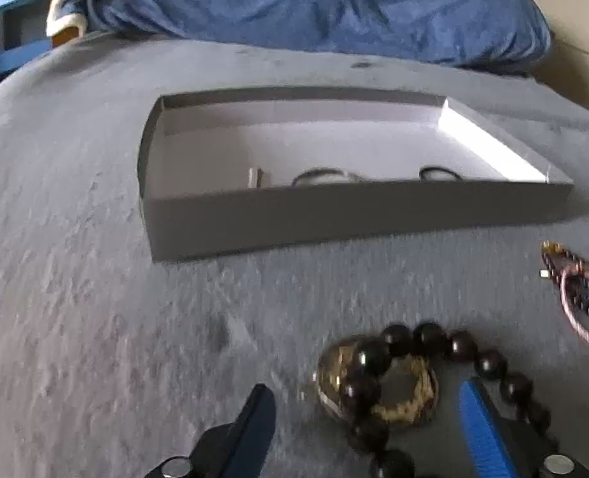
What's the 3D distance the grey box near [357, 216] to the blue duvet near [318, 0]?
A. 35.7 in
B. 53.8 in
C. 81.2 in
A.

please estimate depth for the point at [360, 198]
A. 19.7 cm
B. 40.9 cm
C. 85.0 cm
A.

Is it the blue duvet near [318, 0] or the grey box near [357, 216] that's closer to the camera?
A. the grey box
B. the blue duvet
A.

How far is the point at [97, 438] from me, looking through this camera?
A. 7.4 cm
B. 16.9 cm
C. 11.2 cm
C.

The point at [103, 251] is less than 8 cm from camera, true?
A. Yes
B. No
B.

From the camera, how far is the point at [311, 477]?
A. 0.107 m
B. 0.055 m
A.

